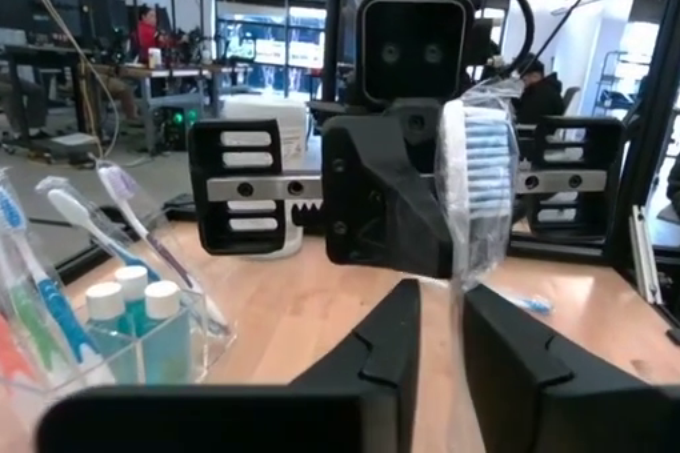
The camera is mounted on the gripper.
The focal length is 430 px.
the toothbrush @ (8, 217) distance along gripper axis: 15 cm
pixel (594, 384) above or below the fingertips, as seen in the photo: Below
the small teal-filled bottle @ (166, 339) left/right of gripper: Left
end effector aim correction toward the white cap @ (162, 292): Left: 18 cm / down: 11 cm
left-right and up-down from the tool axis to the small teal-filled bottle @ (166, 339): Left: 18 cm / down: 14 cm
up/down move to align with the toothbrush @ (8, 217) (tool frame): Down: 4 cm
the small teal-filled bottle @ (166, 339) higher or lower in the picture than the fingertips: Lower
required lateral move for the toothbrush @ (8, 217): Left
